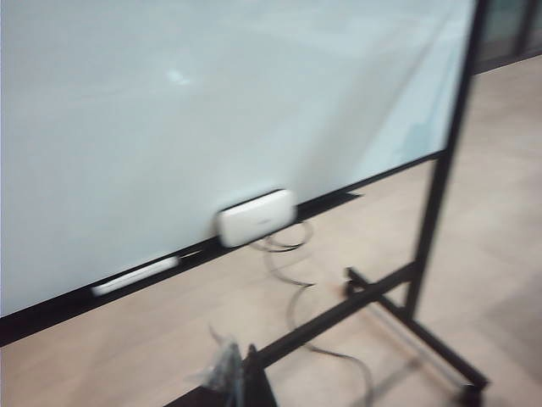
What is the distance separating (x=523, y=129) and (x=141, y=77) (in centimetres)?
285.9

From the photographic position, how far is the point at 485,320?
1285mm

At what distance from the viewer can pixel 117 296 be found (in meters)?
0.519

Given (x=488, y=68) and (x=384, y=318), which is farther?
(x=488, y=68)

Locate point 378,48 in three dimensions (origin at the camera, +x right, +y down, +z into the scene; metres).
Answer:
(0.158, -0.247, 0.612)

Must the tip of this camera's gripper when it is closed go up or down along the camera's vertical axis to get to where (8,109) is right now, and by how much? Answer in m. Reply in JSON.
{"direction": "up", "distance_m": 0.130}

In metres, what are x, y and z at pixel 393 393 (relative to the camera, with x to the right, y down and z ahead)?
(0.324, 0.534, 1.090)

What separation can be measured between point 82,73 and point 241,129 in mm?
206

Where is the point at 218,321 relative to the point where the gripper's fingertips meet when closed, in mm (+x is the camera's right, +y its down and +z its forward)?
(-198, 364, 1225)

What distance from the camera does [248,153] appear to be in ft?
1.839

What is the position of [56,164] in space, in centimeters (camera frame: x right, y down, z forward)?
(-24.3, -4.4, 42.3)

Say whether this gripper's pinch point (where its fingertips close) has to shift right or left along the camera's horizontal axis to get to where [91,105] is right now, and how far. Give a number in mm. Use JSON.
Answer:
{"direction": "left", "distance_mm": 192}

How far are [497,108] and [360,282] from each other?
234.6 cm

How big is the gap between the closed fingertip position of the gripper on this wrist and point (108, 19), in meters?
0.403

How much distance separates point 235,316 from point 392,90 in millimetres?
951

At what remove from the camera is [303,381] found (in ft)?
3.716

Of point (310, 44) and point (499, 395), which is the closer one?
point (310, 44)

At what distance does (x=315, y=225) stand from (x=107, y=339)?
945 mm

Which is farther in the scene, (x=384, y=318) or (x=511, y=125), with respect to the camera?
(x=511, y=125)

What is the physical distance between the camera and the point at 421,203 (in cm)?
189.8

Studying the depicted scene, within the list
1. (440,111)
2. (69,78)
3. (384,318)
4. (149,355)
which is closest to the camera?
(69,78)

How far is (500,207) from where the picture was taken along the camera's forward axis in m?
1.845

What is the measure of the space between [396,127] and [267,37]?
13.39 inches

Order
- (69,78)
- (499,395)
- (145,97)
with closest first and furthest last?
(69,78) < (145,97) < (499,395)

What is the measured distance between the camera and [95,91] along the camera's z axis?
412mm

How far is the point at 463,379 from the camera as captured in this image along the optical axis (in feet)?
3.667

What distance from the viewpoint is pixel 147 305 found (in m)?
1.394
